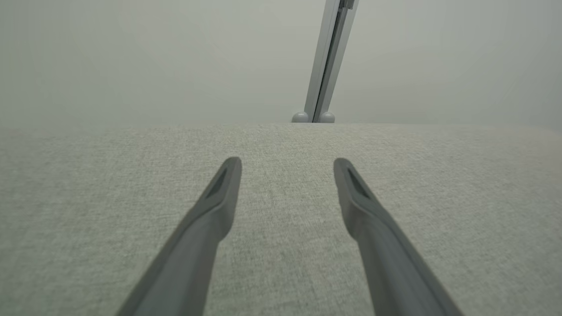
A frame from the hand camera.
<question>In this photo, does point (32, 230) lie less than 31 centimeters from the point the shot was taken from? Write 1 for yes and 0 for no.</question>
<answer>1</answer>
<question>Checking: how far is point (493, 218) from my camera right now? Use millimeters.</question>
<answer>165 millimeters</answer>
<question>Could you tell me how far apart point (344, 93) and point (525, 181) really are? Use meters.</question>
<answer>0.411 meters</answer>
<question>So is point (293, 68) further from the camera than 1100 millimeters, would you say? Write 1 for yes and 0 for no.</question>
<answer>0</answer>
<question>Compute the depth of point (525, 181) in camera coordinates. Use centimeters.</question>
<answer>21.1 centimeters</answer>
